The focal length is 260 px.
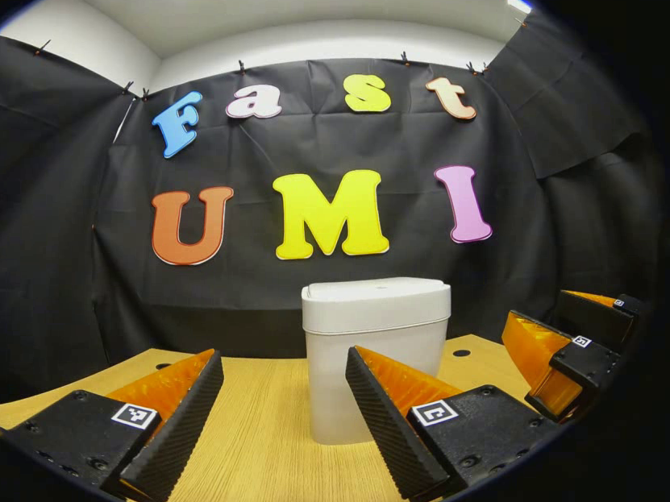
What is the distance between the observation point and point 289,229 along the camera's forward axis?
30.24 inches

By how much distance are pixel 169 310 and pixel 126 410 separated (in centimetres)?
80.4

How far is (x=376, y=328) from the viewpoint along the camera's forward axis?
27.7cm

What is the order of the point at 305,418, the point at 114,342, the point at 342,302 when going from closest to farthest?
the point at 342,302, the point at 305,418, the point at 114,342

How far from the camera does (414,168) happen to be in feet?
2.725

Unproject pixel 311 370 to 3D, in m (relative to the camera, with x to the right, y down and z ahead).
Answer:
(-0.023, 0.167, 0.286)

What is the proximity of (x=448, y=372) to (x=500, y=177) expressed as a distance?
0.752 m

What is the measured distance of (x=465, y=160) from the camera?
2.695ft

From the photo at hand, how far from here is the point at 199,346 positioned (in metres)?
0.694

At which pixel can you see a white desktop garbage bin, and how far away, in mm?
(377, 320), 278 mm

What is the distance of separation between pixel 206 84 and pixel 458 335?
4.945 ft

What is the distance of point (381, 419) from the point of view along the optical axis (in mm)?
87

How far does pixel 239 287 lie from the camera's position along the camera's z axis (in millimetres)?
726

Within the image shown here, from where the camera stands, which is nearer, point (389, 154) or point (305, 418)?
point (305, 418)

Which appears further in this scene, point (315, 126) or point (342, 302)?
point (315, 126)

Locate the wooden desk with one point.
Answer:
(260, 449)

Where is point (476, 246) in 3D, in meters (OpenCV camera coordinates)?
(0.481, -0.012, 0.776)

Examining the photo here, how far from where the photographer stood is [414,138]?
0.844m

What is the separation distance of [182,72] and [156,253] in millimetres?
1144
